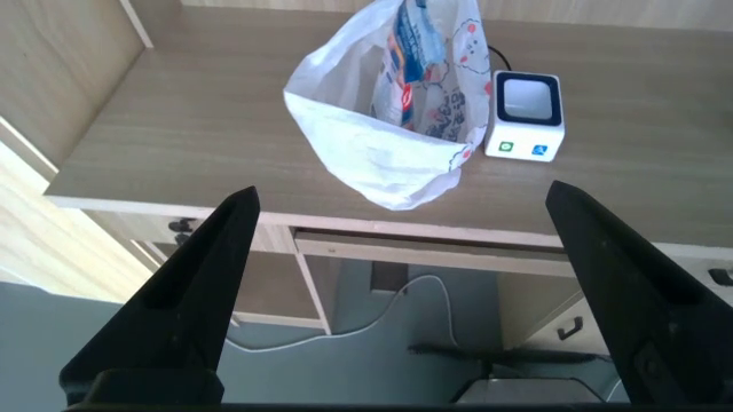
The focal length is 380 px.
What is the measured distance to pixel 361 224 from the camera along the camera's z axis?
0.489 meters

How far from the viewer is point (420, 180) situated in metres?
0.460

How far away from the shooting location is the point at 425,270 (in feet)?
4.020

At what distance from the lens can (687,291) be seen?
0.081 meters

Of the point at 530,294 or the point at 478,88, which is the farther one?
the point at 530,294

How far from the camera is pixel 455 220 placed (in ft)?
1.587

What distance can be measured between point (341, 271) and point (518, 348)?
1.825ft

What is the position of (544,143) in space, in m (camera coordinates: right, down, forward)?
(0.242, -0.095, 0.511)

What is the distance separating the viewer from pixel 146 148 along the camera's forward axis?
1.796 ft

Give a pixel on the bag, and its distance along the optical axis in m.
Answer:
[384, 137], 0.429 m

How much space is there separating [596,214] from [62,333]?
1.509 meters

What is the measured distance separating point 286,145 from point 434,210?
0.234m

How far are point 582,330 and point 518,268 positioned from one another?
361 mm

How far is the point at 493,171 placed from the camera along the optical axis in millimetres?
531

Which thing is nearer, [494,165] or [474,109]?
[474,109]

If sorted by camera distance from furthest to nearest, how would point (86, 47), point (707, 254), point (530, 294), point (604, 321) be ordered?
point (530, 294)
point (86, 47)
point (707, 254)
point (604, 321)

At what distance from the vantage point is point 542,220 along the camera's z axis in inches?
19.18

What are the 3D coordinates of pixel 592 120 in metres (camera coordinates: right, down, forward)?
(0.355, -0.146, 0.588)
